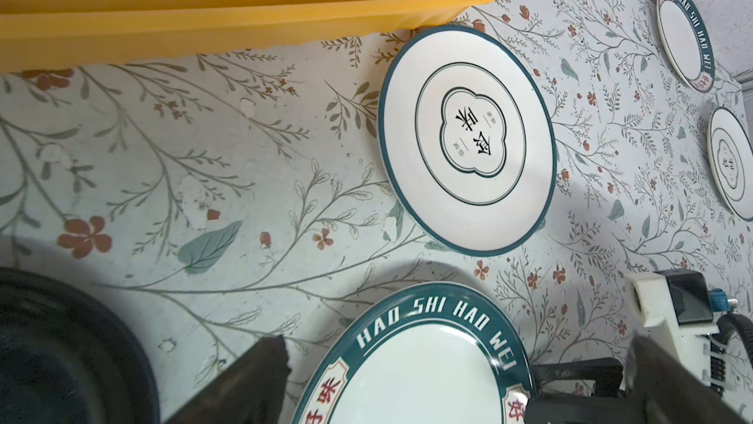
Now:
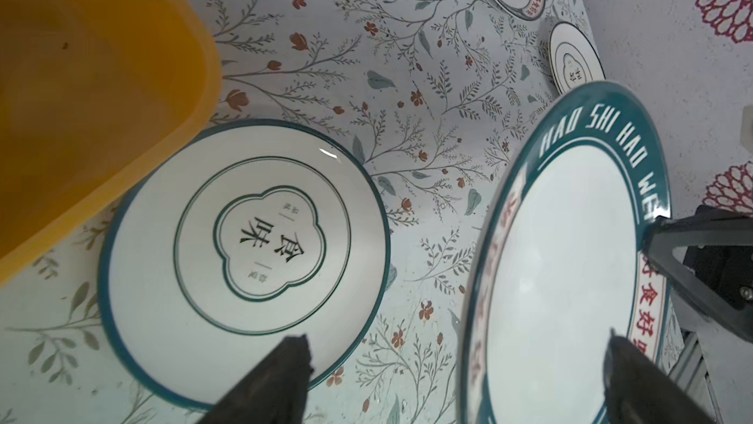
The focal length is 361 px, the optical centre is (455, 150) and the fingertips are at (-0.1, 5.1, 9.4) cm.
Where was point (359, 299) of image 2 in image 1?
[514, 221]
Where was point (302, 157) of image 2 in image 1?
[509, 86]
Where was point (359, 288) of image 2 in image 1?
[516, 213]
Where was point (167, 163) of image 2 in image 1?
[438, 33]
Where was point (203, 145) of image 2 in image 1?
[457, 36]
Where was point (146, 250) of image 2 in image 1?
[406, 86]
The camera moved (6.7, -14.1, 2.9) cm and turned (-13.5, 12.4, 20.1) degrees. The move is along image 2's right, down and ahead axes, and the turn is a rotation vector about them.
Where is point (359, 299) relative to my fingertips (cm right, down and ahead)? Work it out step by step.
In image 1: (514, 221)
Lens distortion: small
Without the rotation = (514, 221) rotated by (13.5, -12.4, -20.1) degrees = (442, 126)
Disparity in y = 126 − 299 = -173 px
Pixels from centre = 126 − 150 = -24 px
Depth = (focal length × move down − pixels from centre × move ahead) / disparity = (361 × (-14.1) − (-24) × 2.9) / (-173) = (-5090.1 − (-69.6)) / (-173) = -5020.5 / (-173) = 29.0 cm
Right of the camera ≈ -7.7 cm
Down from the camera ≈ 11.2 cm
Offset = (right, down, depth) − fingertips = (-7.7, 11.2, 29.0) − (-0.1, 5.1, 9.4) = (-7.6, 6.1, 19.6) cm
Between the fingers? no
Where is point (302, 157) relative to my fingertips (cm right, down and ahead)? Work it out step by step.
In image 1: (509, 86)
Lens distortion: small
Without the rotation = (509, 86) rotated by (13.5, -12.4, -20.1) degrees = (390, -8)
Disparity in y = -8 − 157 = -165 px
Pixels from centre = -8 − 150 = -158 px
Depth = (focal length × move down − pixels from centre × move ahead) / disparity = (361 × (-14.1) − (-158) × 2.9) / (-165) = (-5090.1 − (-458.2)) / (-165) = -4631.9 / (-165) = 28.1 cm
Right of the camera = (x − centre x) × depth / focal length = (302 − 455) × 28.1 / 361 = -11.9 cm
Down from the camera = (y − centre y) × depth / focal length = (157 − 150) × 28.1 / 361 = 0.5 cm
Offset = (right, down, depth) − fingertips = (-11.9, 0.5, 28.1) − (-0.1, 5.1, 9.4) = (-11.8, -4.6, 18.7) cm
Between the fingers? no
